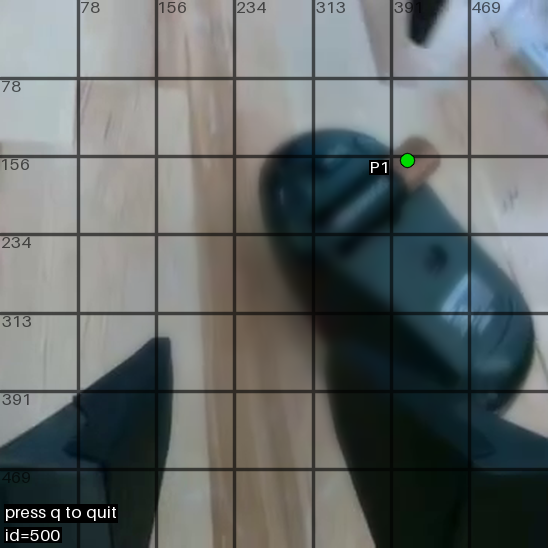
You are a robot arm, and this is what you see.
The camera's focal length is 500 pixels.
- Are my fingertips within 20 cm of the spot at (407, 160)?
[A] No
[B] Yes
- B
